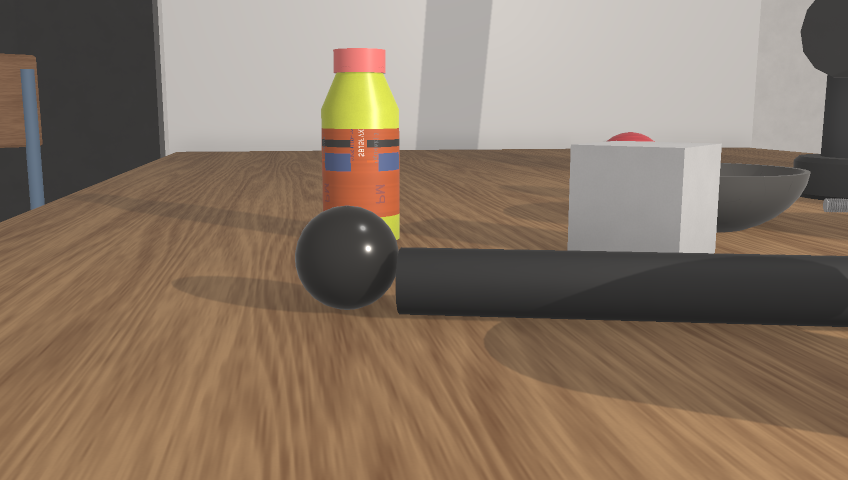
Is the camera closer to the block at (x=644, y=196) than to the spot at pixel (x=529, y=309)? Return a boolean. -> False
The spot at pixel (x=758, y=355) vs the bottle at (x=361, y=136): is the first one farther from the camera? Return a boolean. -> False
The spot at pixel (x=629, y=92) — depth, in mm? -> Roughly 1502 mm
